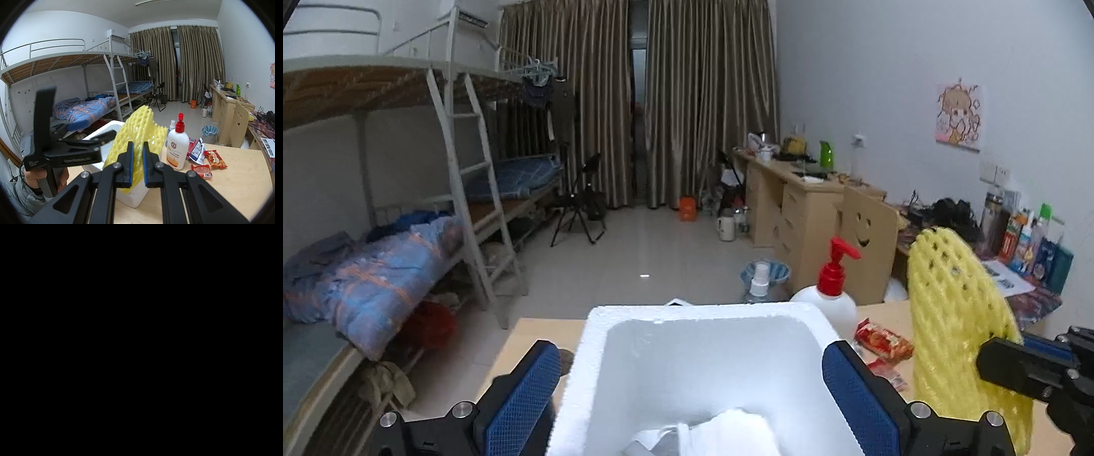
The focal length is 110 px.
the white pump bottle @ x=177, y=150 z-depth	28 cm
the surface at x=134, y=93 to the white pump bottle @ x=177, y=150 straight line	272 cm
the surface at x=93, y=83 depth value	244 cm
